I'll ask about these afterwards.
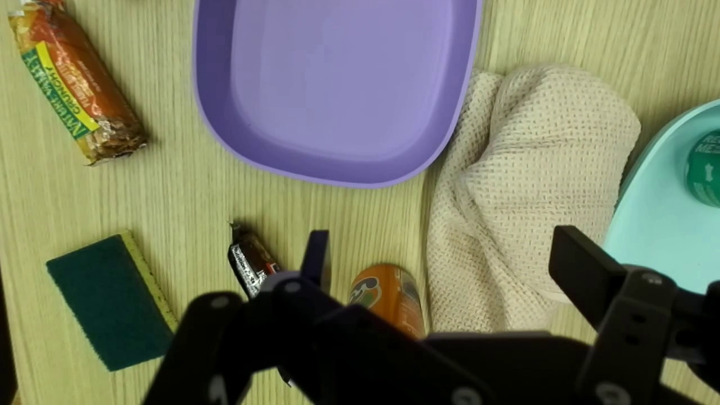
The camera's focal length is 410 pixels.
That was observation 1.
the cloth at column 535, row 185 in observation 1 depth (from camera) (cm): 25
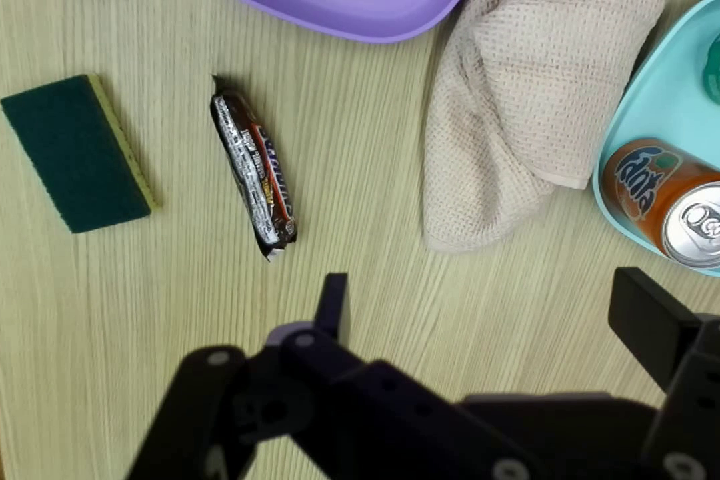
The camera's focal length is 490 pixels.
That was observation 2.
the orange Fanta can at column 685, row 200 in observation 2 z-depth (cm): 27
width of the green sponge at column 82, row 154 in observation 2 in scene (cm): 7
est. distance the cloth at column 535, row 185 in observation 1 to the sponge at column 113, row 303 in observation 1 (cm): 33
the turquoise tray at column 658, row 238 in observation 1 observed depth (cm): 31
